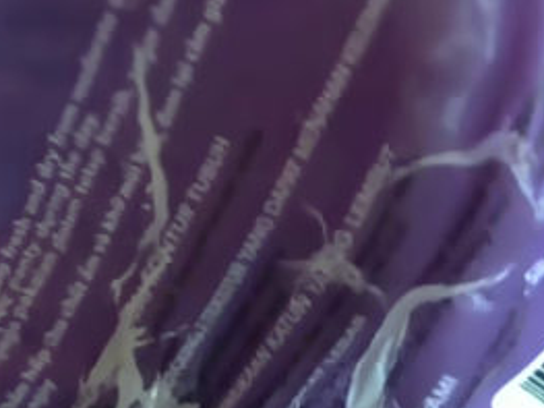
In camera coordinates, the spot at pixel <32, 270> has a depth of 65 mm.
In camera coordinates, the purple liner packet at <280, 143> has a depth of 59 mm.
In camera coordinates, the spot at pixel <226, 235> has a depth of 61 mm.
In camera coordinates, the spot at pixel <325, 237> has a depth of 60 mm.
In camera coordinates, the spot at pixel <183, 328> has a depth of 64 mm.
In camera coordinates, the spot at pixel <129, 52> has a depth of 58 mm.
